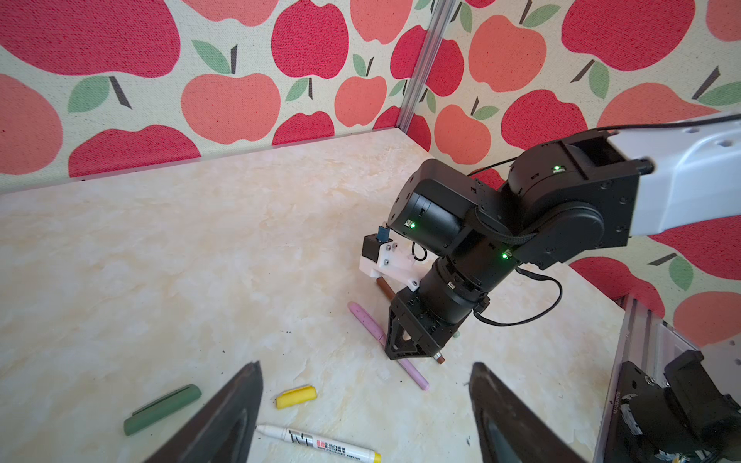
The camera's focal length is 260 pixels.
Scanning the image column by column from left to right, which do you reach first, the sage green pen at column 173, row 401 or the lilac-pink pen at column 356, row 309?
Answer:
The sage green pen.
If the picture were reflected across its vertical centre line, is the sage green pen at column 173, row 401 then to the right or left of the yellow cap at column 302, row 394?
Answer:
Right.
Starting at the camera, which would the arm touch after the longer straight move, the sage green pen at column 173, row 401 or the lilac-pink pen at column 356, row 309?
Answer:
The lilac-pink pen.
